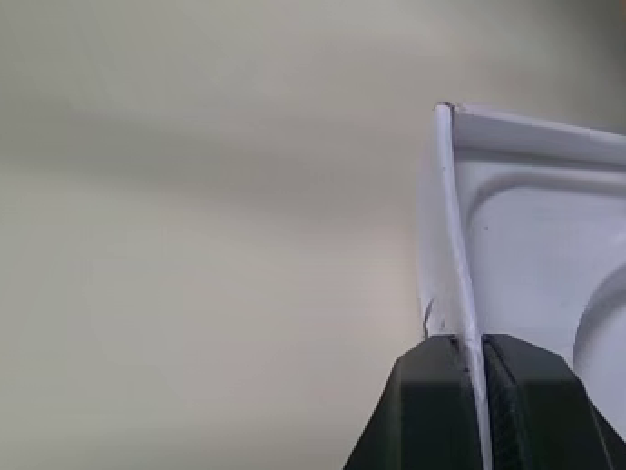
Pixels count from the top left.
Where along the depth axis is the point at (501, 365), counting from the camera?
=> Approximately 8.0 cm.
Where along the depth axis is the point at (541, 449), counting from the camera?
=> Approximately 6.5 cm.
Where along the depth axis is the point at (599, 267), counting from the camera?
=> Approximately 11.5 cm.
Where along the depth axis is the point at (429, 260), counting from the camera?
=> Approximately 11.1 cm.
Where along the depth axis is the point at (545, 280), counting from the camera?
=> Approximately 11.2 cm.
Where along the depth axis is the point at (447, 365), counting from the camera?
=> Approximately 8.1 cm.
